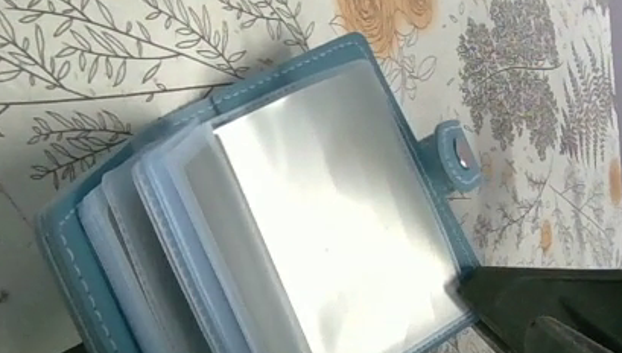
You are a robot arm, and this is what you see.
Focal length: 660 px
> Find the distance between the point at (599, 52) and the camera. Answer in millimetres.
524 mm
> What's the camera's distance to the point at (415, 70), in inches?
11.5 in
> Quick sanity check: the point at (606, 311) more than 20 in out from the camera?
nope
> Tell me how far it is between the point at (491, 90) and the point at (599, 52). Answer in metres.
0.224 m
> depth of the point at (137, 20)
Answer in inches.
7.1 in
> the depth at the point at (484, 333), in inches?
8.5 in
